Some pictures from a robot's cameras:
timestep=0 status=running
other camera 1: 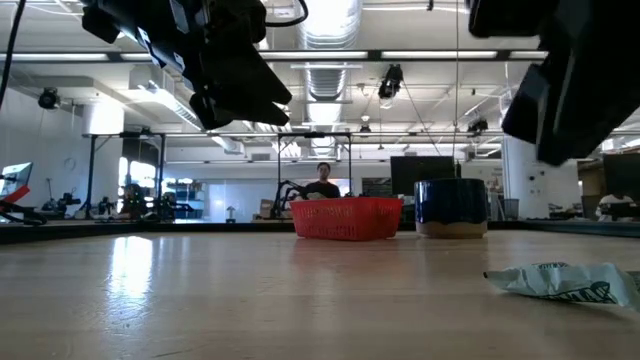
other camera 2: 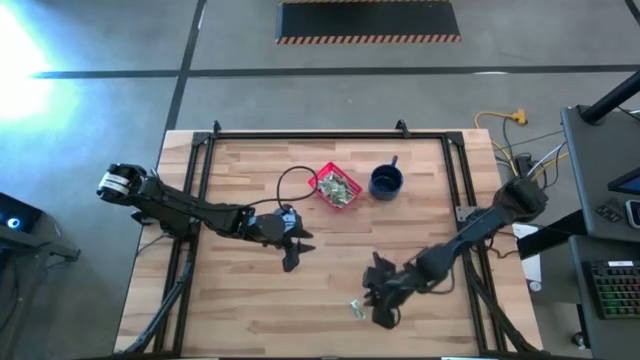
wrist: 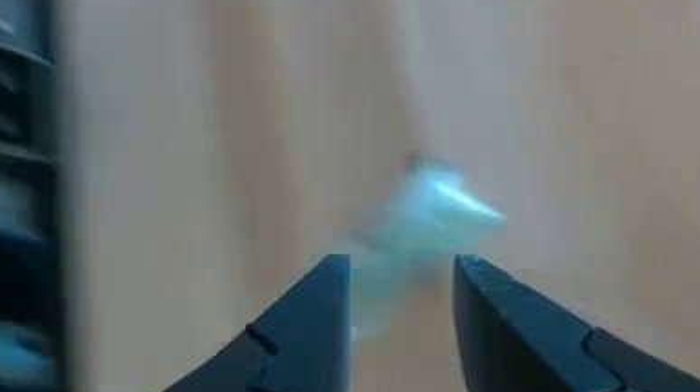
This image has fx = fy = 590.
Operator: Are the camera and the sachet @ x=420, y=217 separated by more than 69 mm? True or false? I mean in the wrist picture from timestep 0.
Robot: true
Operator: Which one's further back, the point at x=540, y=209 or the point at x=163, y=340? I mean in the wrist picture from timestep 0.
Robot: point at x=163, y=340
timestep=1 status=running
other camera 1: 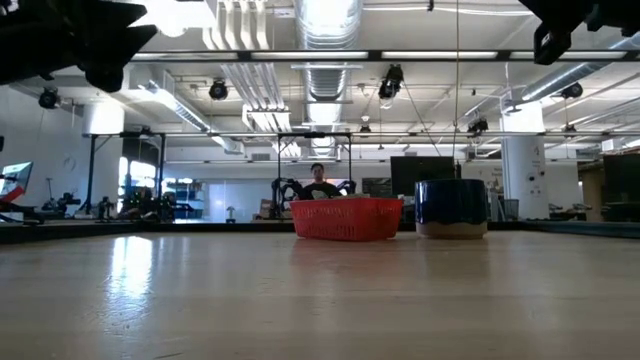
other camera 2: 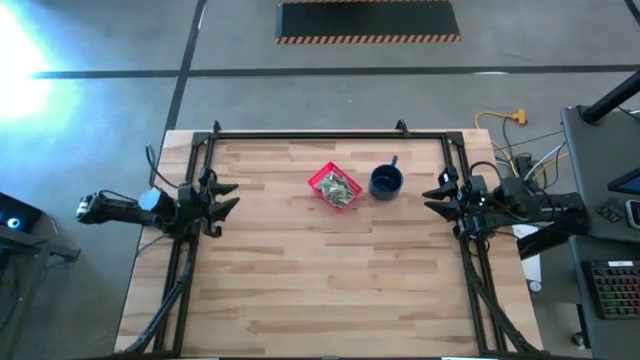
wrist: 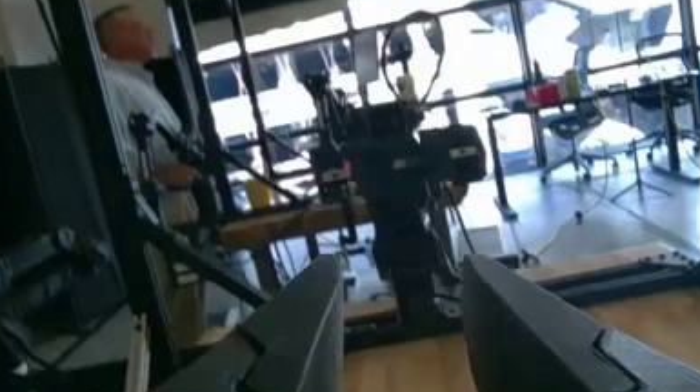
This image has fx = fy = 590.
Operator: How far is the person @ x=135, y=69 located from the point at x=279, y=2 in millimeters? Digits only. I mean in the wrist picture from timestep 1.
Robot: 2874
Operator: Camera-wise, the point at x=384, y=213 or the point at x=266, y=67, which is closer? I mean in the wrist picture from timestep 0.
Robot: point at x=384, y=213
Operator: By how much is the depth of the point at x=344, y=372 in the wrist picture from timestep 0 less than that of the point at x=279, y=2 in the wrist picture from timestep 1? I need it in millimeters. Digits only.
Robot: 4673
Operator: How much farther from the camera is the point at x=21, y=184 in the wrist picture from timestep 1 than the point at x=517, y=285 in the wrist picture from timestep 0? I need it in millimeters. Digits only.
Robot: 3300
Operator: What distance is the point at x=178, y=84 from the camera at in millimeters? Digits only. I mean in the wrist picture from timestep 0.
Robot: 209
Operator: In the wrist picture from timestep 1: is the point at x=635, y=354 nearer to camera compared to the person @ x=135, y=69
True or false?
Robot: true
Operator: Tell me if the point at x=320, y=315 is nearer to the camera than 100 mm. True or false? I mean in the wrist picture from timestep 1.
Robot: true
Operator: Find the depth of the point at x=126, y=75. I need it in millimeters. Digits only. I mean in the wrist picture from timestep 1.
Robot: 2008
